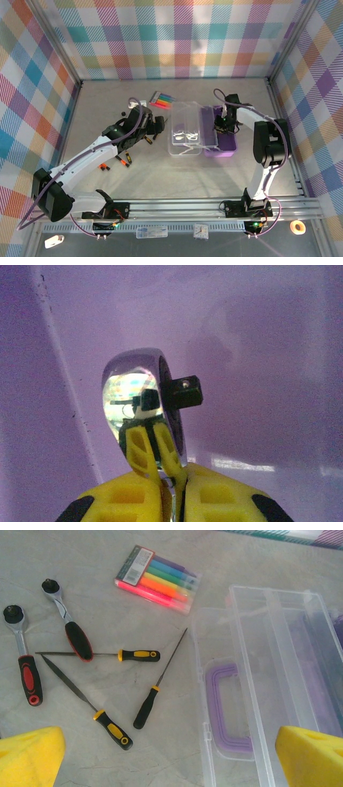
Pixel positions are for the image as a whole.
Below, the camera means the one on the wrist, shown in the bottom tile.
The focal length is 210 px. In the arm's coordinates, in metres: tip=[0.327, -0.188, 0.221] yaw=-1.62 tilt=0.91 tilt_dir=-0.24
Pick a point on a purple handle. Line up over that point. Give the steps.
Purple handle: pixel (216, 712)
Going straight down, the gripper lands at: (132, 749)
Gap right in the image ≈ 0.119 m
Gap up in the image ≈ 0.051 m
Image right, in the arm's axes = (cos(yaw), sin(yaw)) = (cos(-1.62), sin(-1.62)) = (-0.049, -0.999)
Image up, in the arm's axes = (-sin(yaw), cos(yaw)) = (0.999, -0.049)
Move = gap right * image right + gap up * image up = 0.119 * (-0.049, -0.999) + 0.051 * (0.999, -0.049) = (0.045, -0.121) m
Goal = tip + move = (0.327, -0.188) + (0.045, -0.121) = (0.372, -0.309) m
Distance to move = sqrt(0.045^2 + (-0.121)^2) = 0.129 m
Already lined up (within 0.02 m)? 0.129 >= 0.02, so no
